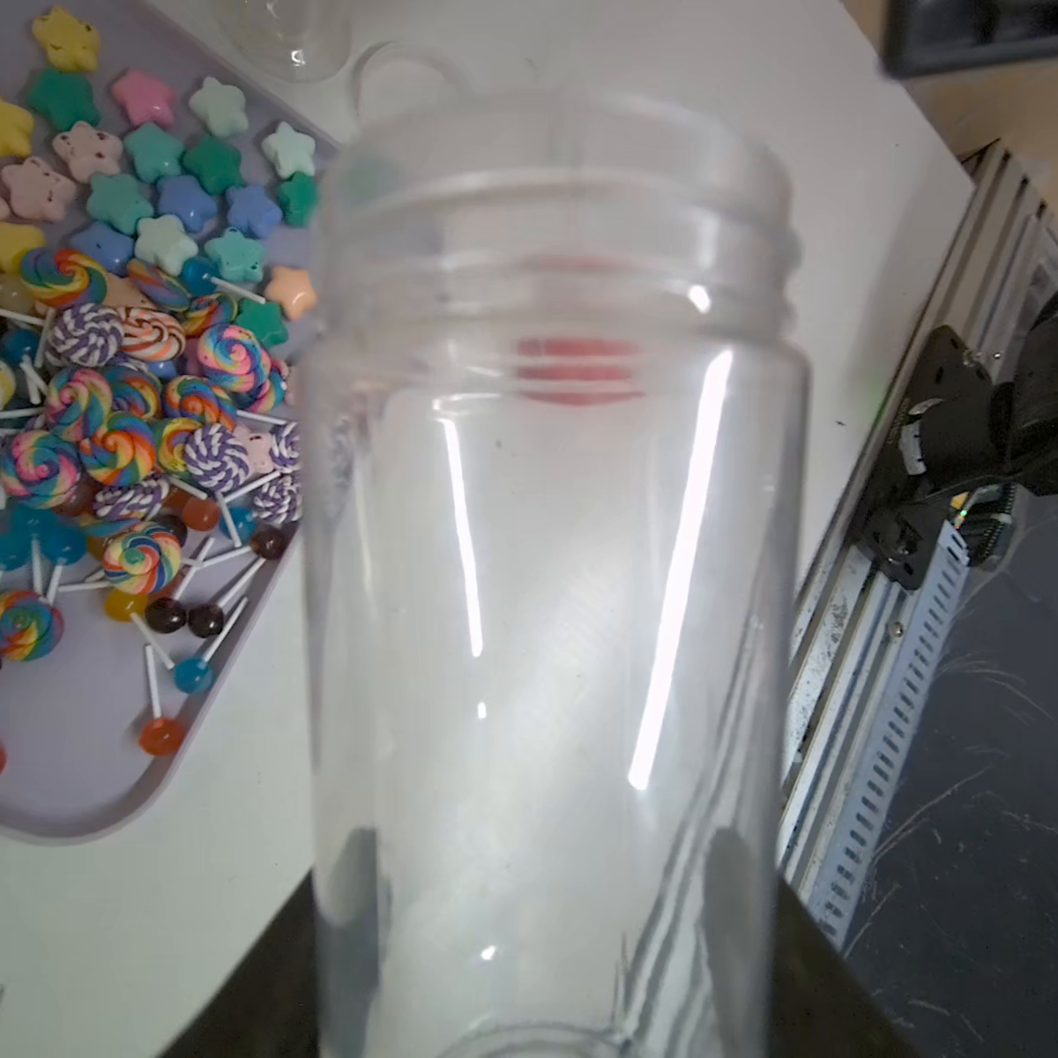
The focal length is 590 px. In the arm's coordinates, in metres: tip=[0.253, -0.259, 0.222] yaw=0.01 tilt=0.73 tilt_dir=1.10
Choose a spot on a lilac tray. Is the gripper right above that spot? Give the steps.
Lilac tray: at (62, 711)
Where the gripper would land: (383, 709)
Gap right in the picture ≈ -0.126 m
Gap up in the picture ≈ 0.005 m
Picture right, in the arm's axes = (cos(yaw), sin(yaw)) = (cos(0.01), sin(0.01)) = (1.000, 0.010)
Picture up, in the arm's axes = (-sin(yaw), cos(yaw)) = (-0.010, 1.000)
Move = gap right · picture right + gap up · picture up = -0.126 · (1.000, 0.010) + 0.005 · (-0.010, 1.000) = (-0.126, 0.004) m
New position = tip + move = (0.253, -0.259) + (-0.126, 0.004) = (0.127, -0.255) m
Length of the move = √((-0.126)² + 0.004²) = 0.126 m
Lined up (within 0.02 m)? 0.126 ≥ 0.02, so no
